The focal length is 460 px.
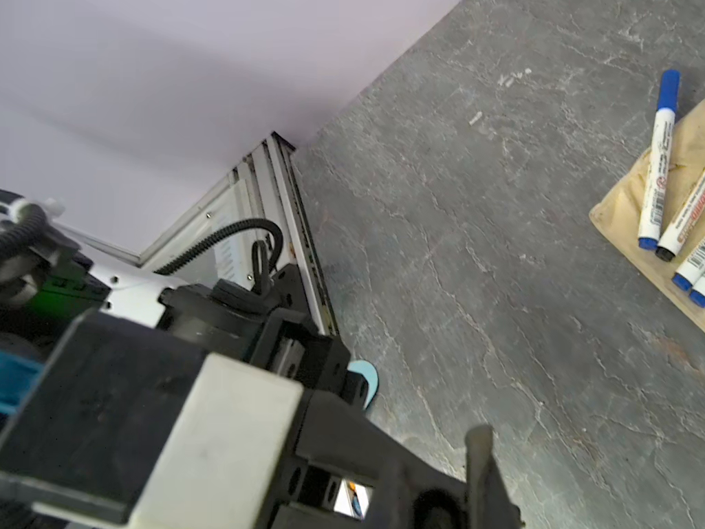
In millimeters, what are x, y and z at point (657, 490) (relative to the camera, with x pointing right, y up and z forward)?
(190, -131, 273)

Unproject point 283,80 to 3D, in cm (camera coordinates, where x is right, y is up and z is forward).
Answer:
(-8.7, 23.0, 61.9)

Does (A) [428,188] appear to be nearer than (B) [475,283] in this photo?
No

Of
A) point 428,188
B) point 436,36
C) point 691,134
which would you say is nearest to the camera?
point 691,134

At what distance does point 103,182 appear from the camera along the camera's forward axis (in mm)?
683

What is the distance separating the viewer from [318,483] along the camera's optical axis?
0.560ft

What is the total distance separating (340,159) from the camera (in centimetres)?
57.2

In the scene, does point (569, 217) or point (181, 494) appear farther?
point (569, 217)

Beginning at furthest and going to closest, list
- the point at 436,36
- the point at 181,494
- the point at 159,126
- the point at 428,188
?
the point at 159,126 > the point at 436,36 > the point at 428,188 > the point at 181,494

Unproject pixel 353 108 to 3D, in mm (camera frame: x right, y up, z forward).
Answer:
(5, 191, 591)

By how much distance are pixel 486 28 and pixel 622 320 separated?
34.4 cm

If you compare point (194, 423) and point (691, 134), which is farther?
point (691, 134)

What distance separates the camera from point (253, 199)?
0.652m

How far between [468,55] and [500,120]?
0.106 metres

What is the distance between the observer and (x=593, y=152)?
1.193ft

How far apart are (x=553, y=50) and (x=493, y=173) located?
13.7 centimetres

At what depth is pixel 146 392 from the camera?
0.097m

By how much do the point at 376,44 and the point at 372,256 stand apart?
0.294m

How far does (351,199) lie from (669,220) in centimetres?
32.9

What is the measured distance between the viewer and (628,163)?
34.2cm

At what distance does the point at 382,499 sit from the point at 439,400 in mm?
322

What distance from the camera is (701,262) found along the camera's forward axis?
0.273 meters

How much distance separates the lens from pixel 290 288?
1.756 ft
